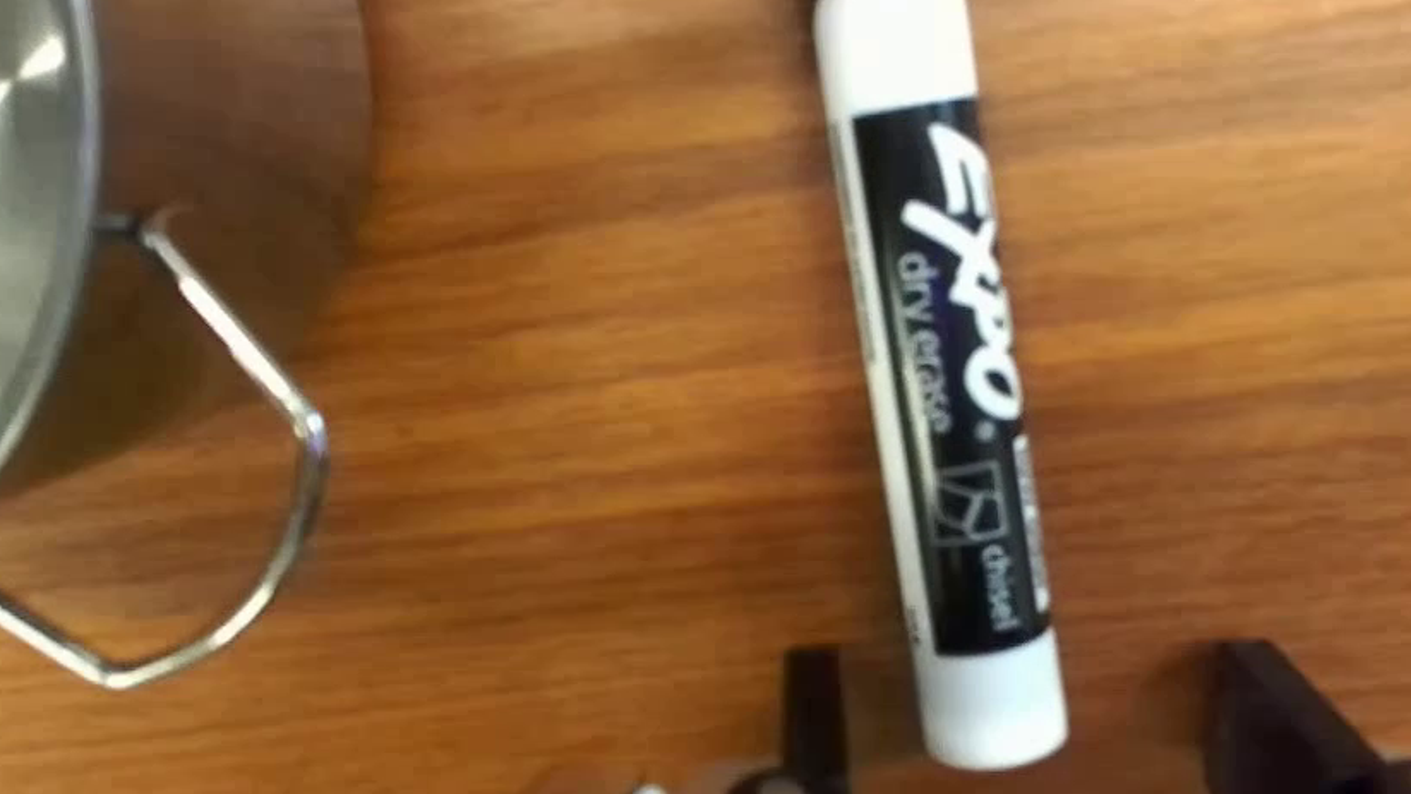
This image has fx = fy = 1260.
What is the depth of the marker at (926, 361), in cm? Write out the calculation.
Physical size ≈ 1.8 cm
Edges: (865, 370), (1014, 349)
Size in pixels = sqrt((1014 - 865)^2 + (370 - 349)^2) = 150 px
Depth = focal length * physical size / size in pixels = 1260 * 1.8 / 150 = 15.1 cm
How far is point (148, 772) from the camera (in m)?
0.18
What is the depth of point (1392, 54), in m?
0.15
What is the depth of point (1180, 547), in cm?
17.1
